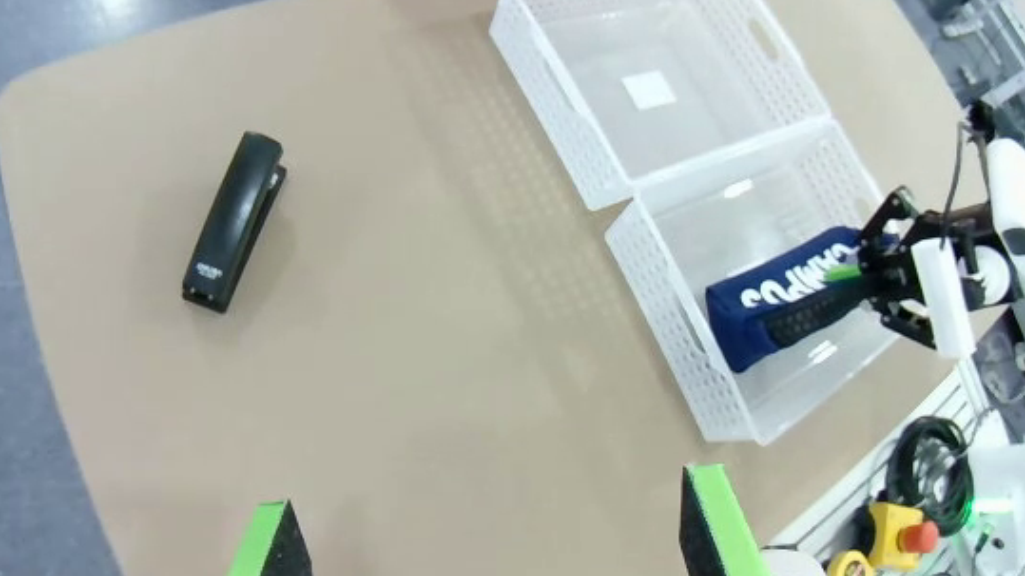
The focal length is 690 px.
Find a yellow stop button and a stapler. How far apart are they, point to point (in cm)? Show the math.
Yellow stop button: pixel (892, 540), depth ≈ 64.9 cm
Stapler: pixel (234, 219), depth ≈ 43.1 cm
Difference in the image plane ≈ 74.0 cm
Depth difference = 64.9 - 43.1 = 21.8 cm
Total distance = √(difference in the image plane² + depth difference²) = √(74.0² + 21.8²) = 77.1 cm
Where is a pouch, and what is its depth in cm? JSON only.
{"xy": [780, 295], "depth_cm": 49.7}
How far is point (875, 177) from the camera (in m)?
0.697
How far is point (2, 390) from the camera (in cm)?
118.8
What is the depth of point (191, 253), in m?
0.468
